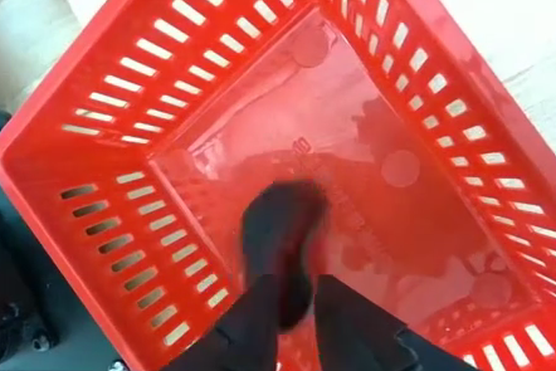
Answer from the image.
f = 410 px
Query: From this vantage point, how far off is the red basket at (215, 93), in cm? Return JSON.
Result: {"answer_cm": 14.9}
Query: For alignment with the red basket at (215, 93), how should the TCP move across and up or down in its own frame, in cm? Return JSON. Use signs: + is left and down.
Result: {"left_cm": 2.5, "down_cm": -4.9}
